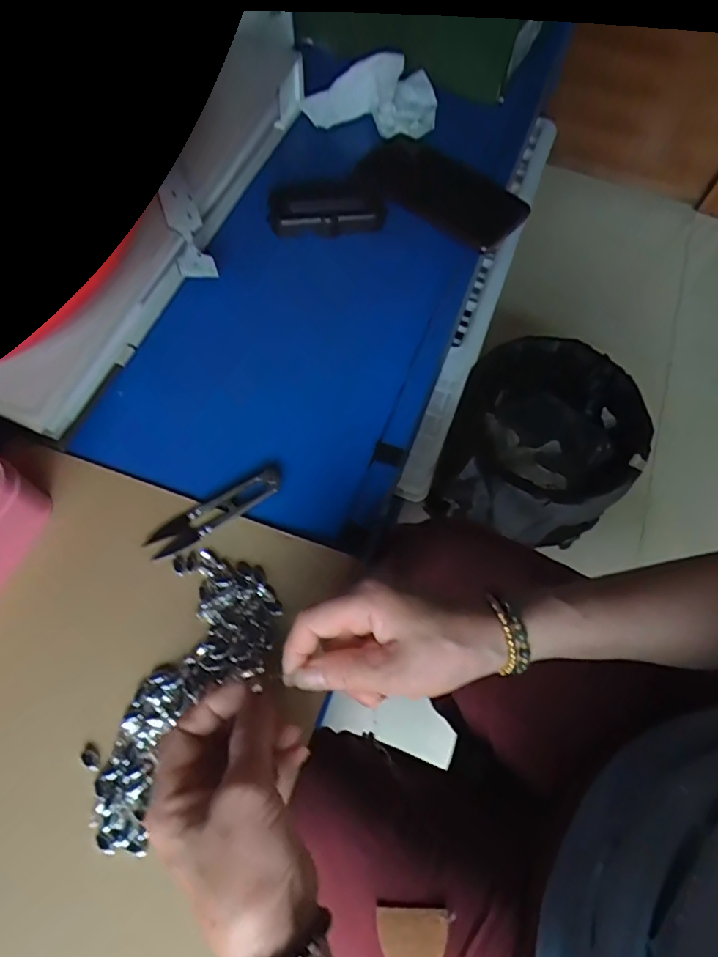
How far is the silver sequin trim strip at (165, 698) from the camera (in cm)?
34.1
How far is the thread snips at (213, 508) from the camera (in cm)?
38.9
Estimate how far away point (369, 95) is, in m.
0.54
